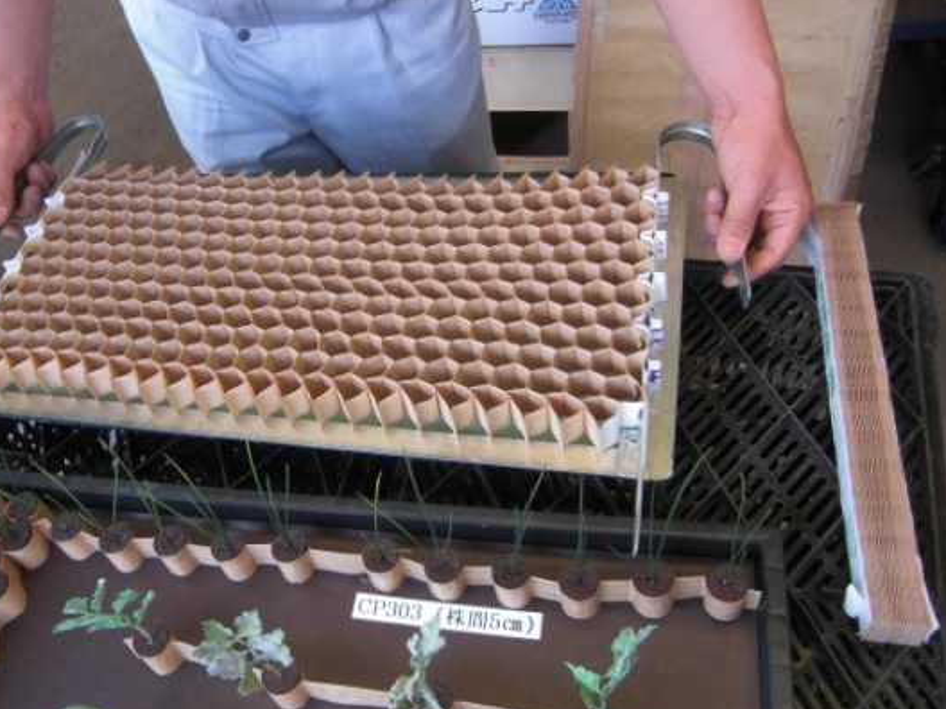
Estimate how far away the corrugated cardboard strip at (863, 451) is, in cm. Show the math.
Endpoints: (816, 209), (899, 645)
Real size ≈ 34.5 cm
Apparent size = sqrt((899 - 816)^2 + (645 - 209)^2) = 444 px
Focal length ≈ 960 px
Distance = focal length * real size / apparent size = 960 * 34.5 / 444 = 74.6 cm
